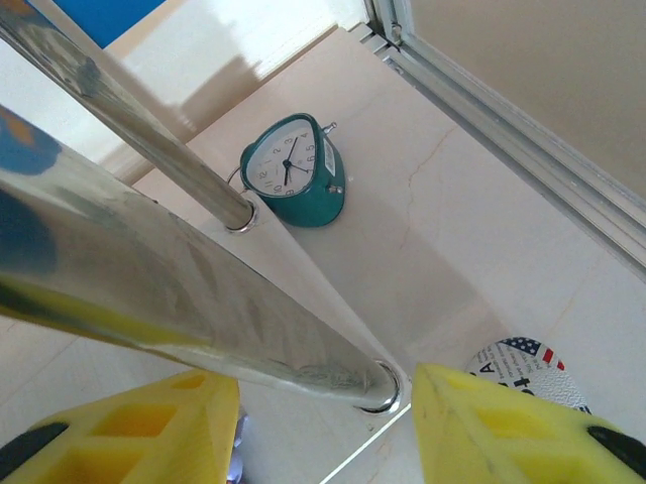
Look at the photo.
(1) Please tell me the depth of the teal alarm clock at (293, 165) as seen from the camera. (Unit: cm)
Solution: approx. 32.4 centimetres
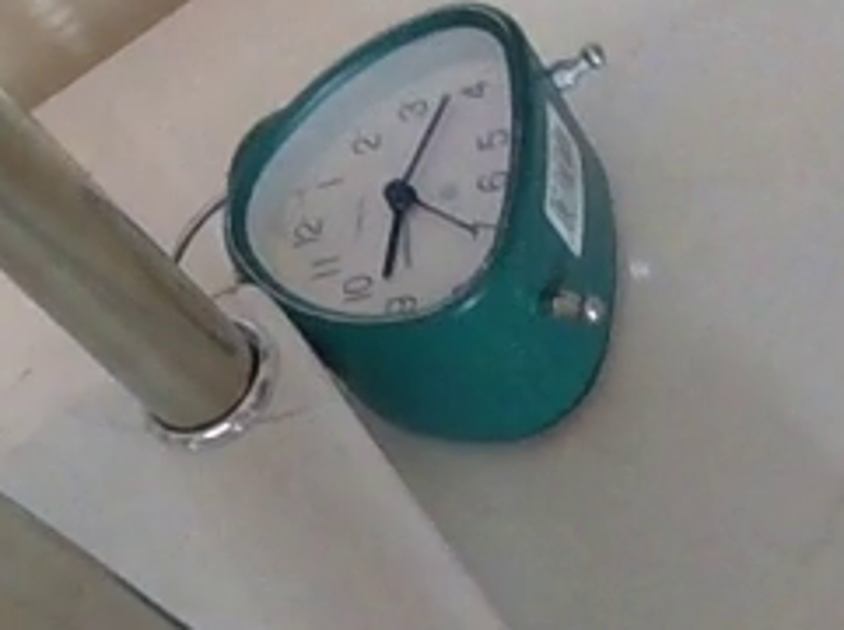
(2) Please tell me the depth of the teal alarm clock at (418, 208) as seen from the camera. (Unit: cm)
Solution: approx. 29.5 centimetres
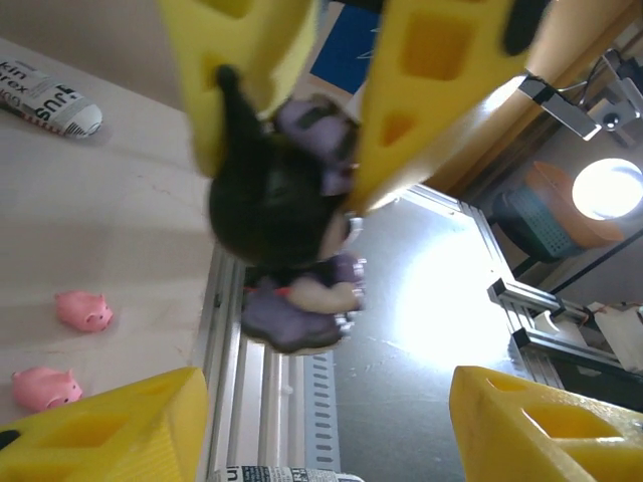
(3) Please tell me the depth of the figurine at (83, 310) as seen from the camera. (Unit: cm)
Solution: approx. 35.1 centimetres
